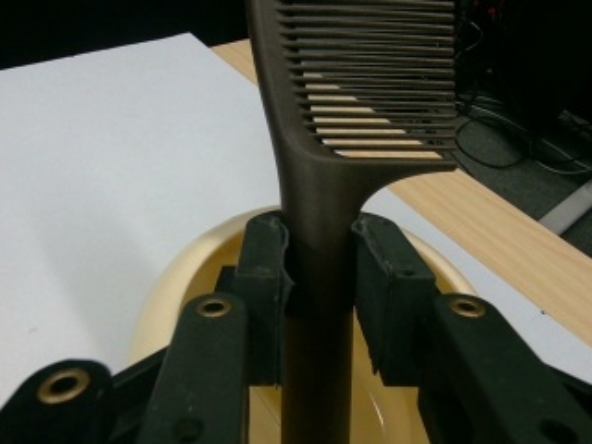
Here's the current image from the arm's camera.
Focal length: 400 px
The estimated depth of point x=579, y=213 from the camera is 1286 mm.
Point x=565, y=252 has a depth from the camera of 296 mm.
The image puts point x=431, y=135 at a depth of 99 mm.
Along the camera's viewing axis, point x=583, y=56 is 1207 mm out.
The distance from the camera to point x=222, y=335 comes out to 63 mm.
